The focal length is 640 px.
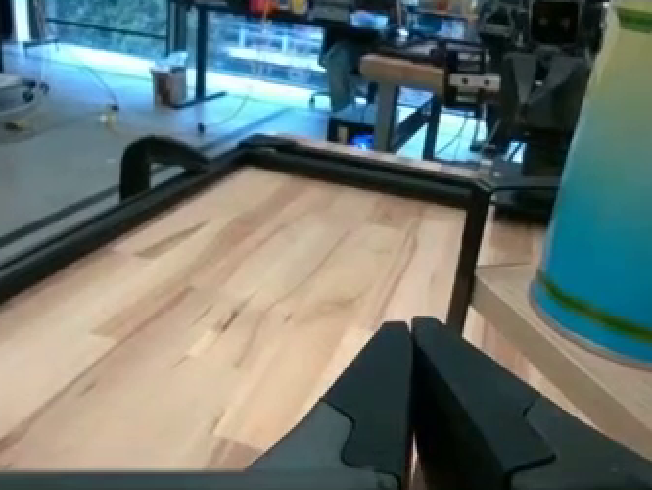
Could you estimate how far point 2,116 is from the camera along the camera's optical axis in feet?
12.84

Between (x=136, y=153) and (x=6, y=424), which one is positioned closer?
(x=6, y=424)

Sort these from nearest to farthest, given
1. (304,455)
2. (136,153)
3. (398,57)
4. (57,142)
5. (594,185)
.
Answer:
(304,455)
(594,185)
(136,153)
(398,57)
(57,142)

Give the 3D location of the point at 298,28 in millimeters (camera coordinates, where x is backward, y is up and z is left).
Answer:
(-4822, 1650, 204)

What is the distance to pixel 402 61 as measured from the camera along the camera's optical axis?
2.13 meters

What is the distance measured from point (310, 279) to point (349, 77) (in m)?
3.13

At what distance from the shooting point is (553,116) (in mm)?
529

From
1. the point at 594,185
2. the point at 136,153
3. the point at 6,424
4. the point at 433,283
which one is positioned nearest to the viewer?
the point at 594,185

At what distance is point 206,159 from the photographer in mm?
713

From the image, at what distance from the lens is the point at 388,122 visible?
7.298 ft

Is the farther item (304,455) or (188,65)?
(188,65)

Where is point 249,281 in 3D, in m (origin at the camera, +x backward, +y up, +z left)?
(-0.525, -0.030, 0.062)

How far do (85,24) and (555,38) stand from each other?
5454 mm

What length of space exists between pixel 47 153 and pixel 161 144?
3113 millimetres

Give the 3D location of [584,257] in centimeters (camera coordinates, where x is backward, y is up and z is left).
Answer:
(-18.1, -0.4, -7.5)

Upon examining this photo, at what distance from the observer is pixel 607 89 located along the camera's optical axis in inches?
6.64

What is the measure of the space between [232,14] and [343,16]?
2.952ft

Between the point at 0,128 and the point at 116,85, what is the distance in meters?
1.43

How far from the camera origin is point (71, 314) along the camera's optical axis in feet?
1.47

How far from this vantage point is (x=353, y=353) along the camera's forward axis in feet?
1.45

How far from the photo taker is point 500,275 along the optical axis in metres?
0.22

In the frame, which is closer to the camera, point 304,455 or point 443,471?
point 304,455

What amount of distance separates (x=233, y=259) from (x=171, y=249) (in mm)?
56
